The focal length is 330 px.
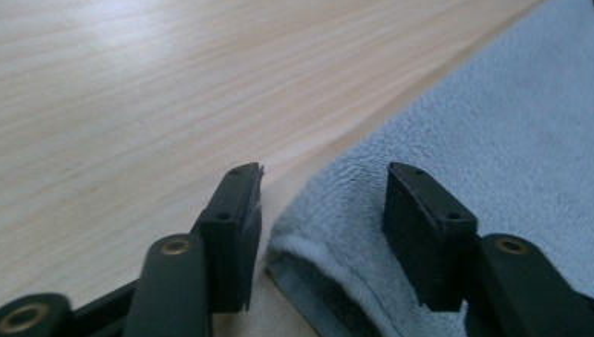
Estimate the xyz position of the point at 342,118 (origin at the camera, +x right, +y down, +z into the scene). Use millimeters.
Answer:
(21, -23, 153)

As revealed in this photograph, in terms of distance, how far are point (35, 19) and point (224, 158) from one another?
0.10 metres

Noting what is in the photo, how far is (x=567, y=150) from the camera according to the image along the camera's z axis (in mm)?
169

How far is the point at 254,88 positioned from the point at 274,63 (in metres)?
0.02

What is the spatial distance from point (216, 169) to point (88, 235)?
4.6 centimetres

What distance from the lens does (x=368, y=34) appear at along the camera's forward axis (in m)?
0.19

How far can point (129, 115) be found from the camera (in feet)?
0.42

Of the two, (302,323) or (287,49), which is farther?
(287,49)

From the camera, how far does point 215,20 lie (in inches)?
6.54

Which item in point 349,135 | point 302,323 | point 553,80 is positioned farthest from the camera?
point 553,80

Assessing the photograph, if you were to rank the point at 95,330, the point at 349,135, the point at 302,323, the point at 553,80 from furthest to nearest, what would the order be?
the point at 553,80
the point at 349,135
the point at 302,323
the point at 95,330

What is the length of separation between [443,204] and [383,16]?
166mm

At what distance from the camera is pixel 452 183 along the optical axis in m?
0.13

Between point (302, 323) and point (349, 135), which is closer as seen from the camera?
point (302, 323)

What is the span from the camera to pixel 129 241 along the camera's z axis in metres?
0.10

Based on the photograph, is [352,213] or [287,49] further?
[287,49]

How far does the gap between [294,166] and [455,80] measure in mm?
98

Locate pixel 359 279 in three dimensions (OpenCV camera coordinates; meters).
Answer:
(0.017, 0.030, 0.089)

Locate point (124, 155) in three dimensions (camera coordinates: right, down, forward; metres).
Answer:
(-0.062, -0.005, 0.118)

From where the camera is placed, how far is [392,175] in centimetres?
9.5

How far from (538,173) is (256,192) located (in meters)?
0.14

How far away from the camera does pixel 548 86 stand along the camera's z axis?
192 millimetres

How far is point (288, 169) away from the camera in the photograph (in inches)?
5.21
